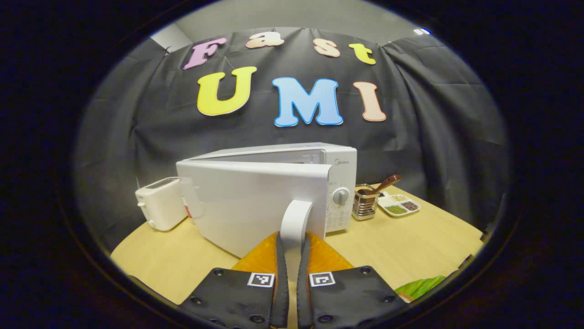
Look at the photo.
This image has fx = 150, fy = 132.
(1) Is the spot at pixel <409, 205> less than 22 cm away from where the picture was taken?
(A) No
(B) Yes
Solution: (A) No
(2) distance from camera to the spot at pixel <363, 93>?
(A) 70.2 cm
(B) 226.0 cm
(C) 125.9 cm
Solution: (A) 70.2 cm
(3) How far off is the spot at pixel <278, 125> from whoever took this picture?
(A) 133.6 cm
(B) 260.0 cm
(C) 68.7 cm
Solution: (C) 68.7 cm
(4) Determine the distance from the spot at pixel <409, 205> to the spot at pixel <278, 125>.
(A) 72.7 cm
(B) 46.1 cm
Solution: (A) 72.7 cm
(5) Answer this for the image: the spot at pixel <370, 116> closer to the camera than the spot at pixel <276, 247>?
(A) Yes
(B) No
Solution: (B) No
